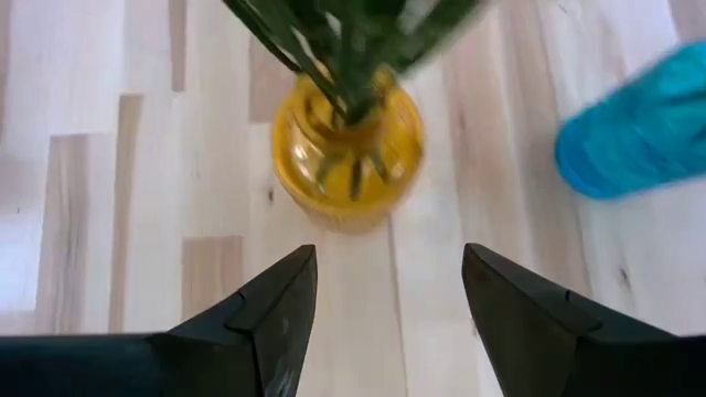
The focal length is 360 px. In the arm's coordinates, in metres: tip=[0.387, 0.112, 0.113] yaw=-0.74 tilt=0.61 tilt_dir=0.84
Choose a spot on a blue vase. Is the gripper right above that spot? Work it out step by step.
Blue vase: pixel (633, 139)
Where the gripper would land: (376, 277)
Gap right in the picture ≈ 0.129 m
Gap up in the picture ≈ 0.066 m
Picture right, in the arm's axes = (cos(yaw), sin(yaw)) = (cos(-0.74), sin(-0.74)) = (0.738, -0.674)
Picture up, in the arm's axes = (-sin(yaw), cos(yaw)) = (0.674, 0.738)
Move = gap right × picture right + gap up × picture up = 0.129 × (0.738, -0.674) + 0.066 × (0.674, 0.738) = (0.140, -0.038) m
Target = tip + move = (0.387, 0.112) + (0.140, -0.038) = (0.527, 0.074) m
Distance to move = √(0.140² + (-0.038)²) = 0.145 m
Lined up (within 0.02 m)? 0.145 ≥ 0.02, so no
